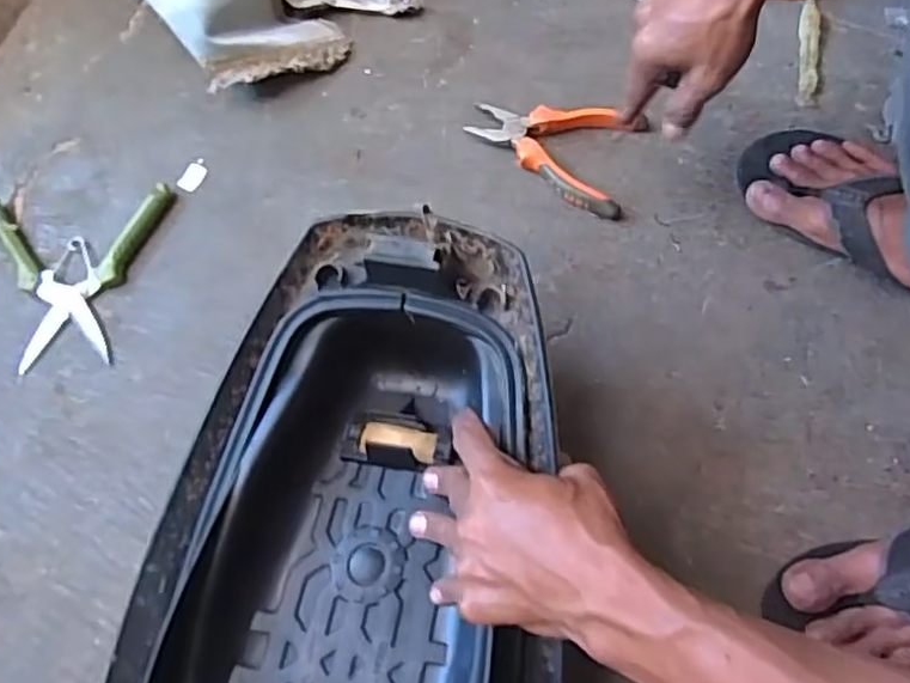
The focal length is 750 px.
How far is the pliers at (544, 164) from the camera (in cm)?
66.7
